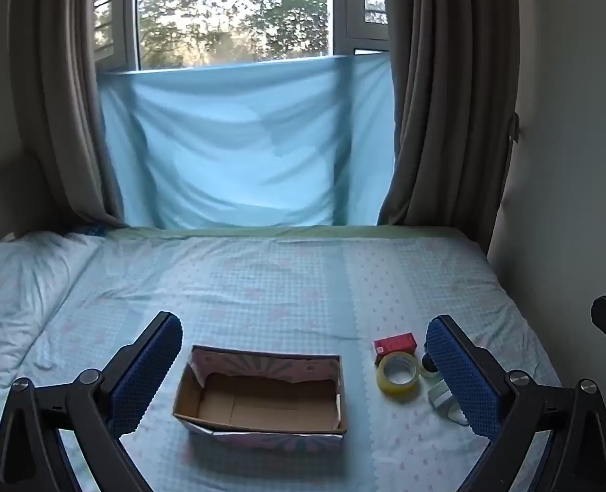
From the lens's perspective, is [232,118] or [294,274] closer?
[294,274]

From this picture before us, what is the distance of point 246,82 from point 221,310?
837 millimetres

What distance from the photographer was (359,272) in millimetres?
884

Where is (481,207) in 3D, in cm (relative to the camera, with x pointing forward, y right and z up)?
(101.5, 72.3, 14.7)

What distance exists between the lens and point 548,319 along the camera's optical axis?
684 mm

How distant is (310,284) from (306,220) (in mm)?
556

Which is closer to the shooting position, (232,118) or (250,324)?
(250,324)

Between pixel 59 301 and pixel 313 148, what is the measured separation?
1146 mm

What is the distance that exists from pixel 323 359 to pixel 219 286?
1.402 ft

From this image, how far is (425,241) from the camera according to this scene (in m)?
0.981

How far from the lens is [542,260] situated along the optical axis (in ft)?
2.418

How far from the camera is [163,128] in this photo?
3.555 feet

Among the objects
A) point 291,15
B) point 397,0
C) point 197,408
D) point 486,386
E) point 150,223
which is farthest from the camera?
point 150,223

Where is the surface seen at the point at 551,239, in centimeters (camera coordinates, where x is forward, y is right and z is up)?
(69.3, 80.9, 1.1)

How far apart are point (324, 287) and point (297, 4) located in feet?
3.448

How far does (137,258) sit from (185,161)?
488 mm

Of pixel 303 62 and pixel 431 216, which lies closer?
pixel 303 62

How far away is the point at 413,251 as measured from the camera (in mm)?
943

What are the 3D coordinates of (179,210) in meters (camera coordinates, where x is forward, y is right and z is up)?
(1.335, -0.609, 0.169)

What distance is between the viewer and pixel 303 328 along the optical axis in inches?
28.59

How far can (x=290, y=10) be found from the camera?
2.789 feet

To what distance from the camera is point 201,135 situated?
3.621 ft

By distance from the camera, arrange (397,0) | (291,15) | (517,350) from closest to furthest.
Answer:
(517,350) < (397,0) < (291,15)
